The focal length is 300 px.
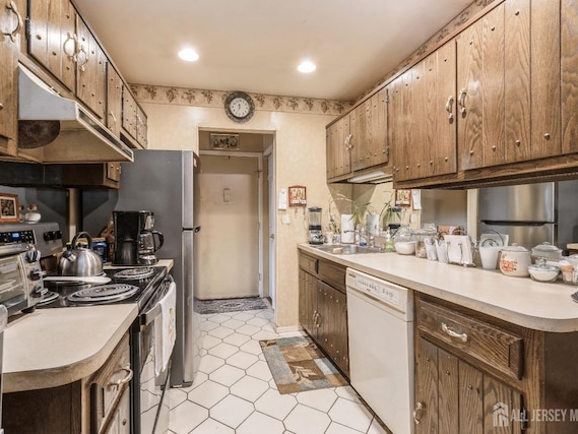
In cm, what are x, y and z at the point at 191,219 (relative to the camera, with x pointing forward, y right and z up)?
(222, -75, -2)

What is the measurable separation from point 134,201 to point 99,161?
2.31 feet

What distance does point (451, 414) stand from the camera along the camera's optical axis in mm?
1254

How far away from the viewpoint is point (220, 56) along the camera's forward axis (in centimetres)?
237

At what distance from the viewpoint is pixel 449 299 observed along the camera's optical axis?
4.09 ft

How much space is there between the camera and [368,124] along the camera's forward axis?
252 centimetres

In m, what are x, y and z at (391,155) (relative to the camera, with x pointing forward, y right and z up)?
(2.23, 0.76, 0.46)

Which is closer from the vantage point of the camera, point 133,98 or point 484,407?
point 484,407

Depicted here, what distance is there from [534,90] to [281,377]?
2253mm

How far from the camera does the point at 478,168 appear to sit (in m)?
1.54

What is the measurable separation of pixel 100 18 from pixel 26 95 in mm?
1266

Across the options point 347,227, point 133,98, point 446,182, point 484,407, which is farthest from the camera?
point 347,227

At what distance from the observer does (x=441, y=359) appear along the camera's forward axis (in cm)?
132

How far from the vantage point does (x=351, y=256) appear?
225 centimetres

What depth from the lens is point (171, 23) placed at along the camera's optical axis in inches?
76.6

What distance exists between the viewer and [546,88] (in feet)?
4.00

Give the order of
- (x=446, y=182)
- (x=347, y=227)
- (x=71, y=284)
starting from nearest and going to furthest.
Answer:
(x=71, y=284), (x=446, y=182), (x=347, y=227)

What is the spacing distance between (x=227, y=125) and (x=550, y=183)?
257cm

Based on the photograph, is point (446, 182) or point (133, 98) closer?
point (446, 182)

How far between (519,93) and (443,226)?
103cm

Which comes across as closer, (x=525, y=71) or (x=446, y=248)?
(x=525, y=71)

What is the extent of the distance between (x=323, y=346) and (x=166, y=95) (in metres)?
2.81

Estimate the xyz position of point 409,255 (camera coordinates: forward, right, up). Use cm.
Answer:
(230, 92, -29)
